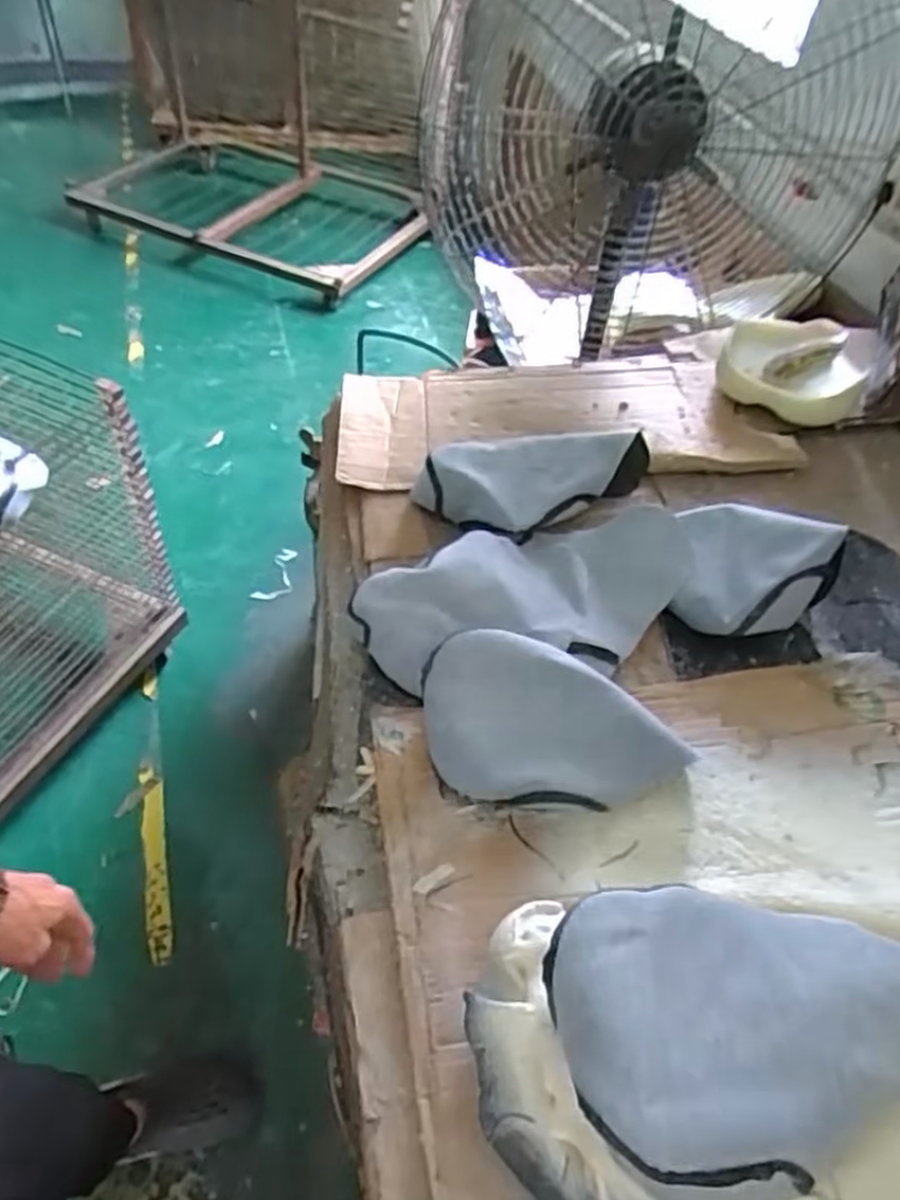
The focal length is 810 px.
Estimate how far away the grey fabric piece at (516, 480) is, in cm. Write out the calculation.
Edge pixels: (411, 494), (648, 472)
Real span ≈ 29.5 cm
Span in the image = √((648 - 411)² + (494 - 472)²) = 238 px
Depth = focal length · real span / span in the image = 810 · 29.5 / 238 = 100.4 cm
